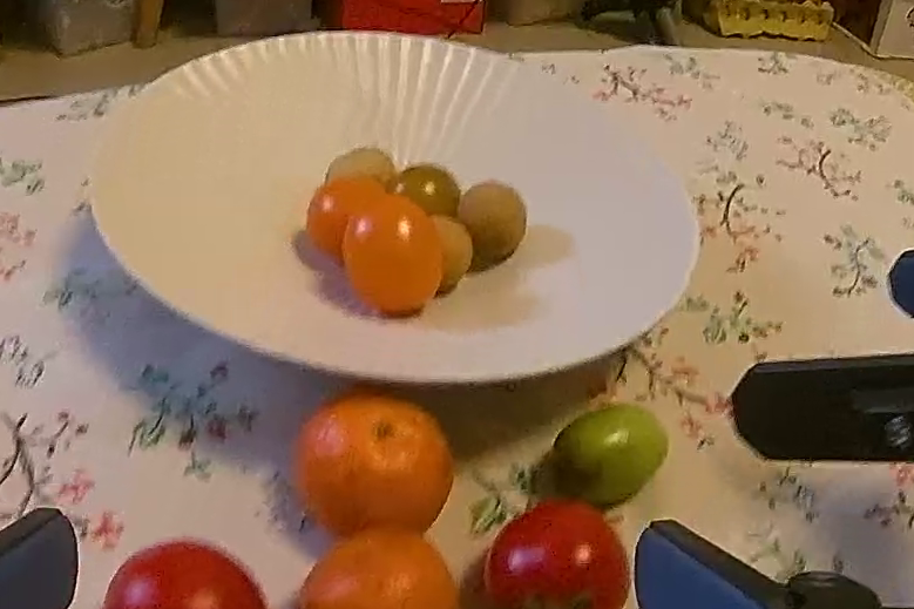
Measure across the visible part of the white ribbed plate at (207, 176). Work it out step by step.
True size ≈ 20.6 cm
Edges: (92, 174), (698, 246)
Size in pixels = sqrt((698 - 92)^2 + (246 - 174)^2) = 610 px
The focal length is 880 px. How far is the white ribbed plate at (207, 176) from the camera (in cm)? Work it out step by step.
Distance from the camera = focal length * true size / size in pixels = 880 * 20.6 / 610 = 29.7 cm
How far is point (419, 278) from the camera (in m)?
0.273
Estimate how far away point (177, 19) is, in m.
1.229
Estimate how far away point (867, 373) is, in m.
0.128
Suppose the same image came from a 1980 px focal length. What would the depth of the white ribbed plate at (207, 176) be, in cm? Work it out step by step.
Distance from the camera = focal length * true size / size in pixels = 1980 * 20.6 / 610 = 66.9 cm
